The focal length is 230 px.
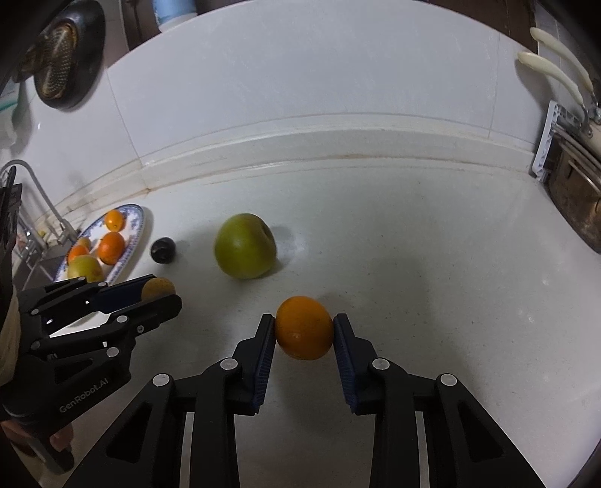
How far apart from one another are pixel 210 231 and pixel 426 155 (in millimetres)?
310

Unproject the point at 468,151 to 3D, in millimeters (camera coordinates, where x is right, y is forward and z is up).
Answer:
(258, 266, 167)

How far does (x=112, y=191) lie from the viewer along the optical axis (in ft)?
1.082

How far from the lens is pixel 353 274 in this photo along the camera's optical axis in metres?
0.177

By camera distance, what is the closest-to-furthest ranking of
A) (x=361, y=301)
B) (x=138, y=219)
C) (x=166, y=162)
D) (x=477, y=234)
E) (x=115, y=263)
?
(x=361, y=301) < (x=477, y=234) < (x=115, y=263) < (x=138, y=219) < (x=166, y=162)

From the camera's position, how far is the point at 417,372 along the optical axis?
122 millimetres

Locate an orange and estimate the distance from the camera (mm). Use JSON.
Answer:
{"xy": [304, 327], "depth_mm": 105}

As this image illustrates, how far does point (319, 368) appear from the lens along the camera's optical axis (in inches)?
5.28

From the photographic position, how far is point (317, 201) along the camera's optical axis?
0.243 meters

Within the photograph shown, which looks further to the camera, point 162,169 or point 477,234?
point 162,169

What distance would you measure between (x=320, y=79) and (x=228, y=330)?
29.7 cm

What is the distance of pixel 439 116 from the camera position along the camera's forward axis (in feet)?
0.811

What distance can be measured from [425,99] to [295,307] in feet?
1.055

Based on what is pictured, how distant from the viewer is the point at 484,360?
0.374 ft

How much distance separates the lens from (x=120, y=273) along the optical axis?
21.2 cm

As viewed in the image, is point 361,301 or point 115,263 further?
point 115,263

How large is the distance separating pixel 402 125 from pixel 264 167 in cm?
20.5

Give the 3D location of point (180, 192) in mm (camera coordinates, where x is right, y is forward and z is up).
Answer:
(-188, 308, 101)
